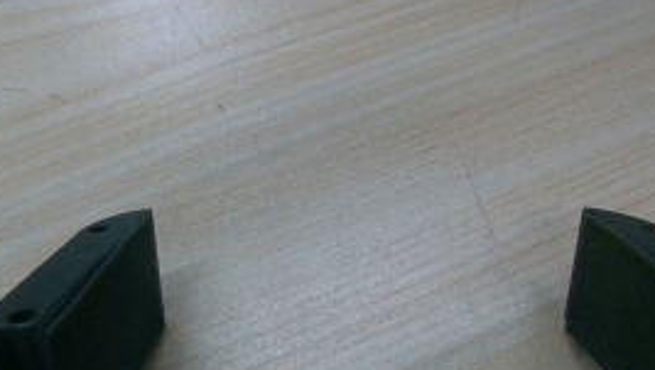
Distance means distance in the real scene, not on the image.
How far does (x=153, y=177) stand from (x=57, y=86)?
0.124ft

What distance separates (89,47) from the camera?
0.138 metres

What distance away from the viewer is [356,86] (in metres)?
0.132

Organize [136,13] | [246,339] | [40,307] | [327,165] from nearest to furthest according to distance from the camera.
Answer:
[40,307] → [246,339] → [327,165] → [136,13]

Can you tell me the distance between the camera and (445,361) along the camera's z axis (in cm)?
9.8

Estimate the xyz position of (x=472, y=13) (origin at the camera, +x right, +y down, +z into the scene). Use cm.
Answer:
(3.9, -4.7, 14.6)

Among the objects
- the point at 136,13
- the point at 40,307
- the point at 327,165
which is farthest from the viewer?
the point at 136,13

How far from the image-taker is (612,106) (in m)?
0.131

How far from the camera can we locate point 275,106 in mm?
129

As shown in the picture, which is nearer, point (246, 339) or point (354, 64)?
point (246, 339)

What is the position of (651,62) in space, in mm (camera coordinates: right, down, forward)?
(84, -32, 138)

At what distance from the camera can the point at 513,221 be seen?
0.373ft

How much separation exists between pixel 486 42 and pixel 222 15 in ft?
0.231

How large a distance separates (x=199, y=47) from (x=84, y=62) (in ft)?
0.095

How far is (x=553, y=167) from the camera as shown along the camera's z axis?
12.1 cm

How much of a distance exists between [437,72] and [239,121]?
5.1 cm

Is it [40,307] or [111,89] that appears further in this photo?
[111,89]

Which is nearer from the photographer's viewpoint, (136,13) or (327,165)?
(327,165)

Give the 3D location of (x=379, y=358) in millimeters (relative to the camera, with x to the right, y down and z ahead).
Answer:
(10, 33, 98)

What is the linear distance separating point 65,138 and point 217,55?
4.2 centimetres

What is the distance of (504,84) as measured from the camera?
0.133 meters

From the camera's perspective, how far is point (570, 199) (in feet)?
0.383

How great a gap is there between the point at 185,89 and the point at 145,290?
6.3 centimetres
